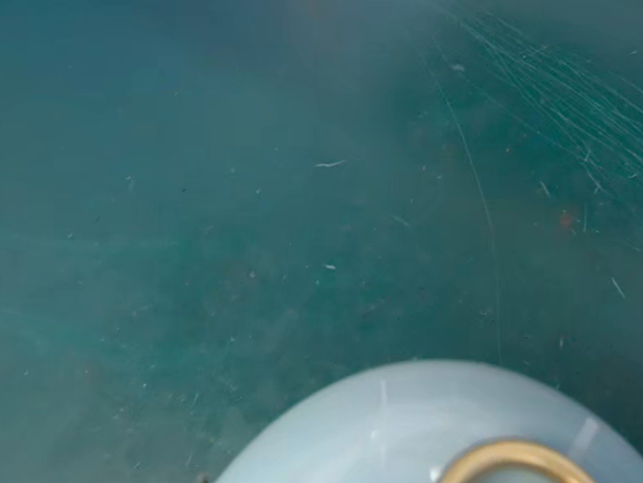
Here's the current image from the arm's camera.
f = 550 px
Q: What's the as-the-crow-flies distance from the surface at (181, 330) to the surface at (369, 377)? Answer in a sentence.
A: The surface at (369, 377) lies at a distance from the surface at (181, 330) of about 6.6 inches.
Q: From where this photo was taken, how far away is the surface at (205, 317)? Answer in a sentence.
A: Looking through the camera, the surface at (205, 317) is about 9.5 inches away.
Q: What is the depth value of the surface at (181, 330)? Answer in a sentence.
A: The depth of the surface at (181, 330) is 9.5 inches.
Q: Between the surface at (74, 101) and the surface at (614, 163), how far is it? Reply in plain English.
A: Straight-line distance, the surface at (614, 163) to the surface at (74, 101): 11.6 inches.
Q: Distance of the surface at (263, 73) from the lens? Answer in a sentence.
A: The camera sees the surface at (263, 73) at a depth of 12.5 inches.
